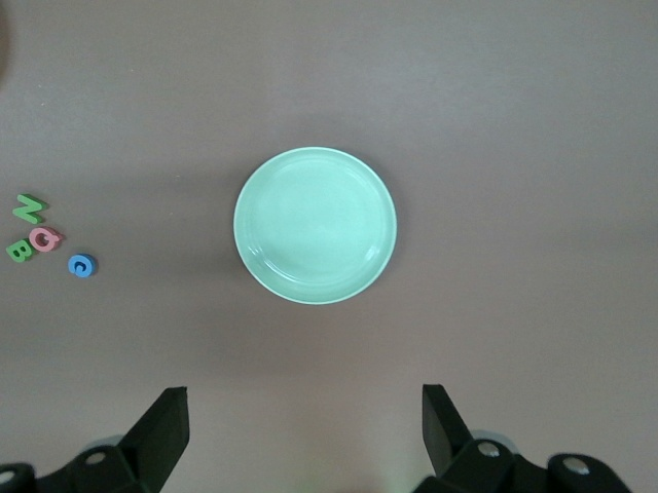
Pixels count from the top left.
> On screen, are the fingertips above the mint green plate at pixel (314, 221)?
No.
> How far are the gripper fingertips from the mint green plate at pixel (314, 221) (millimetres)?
355 mm.
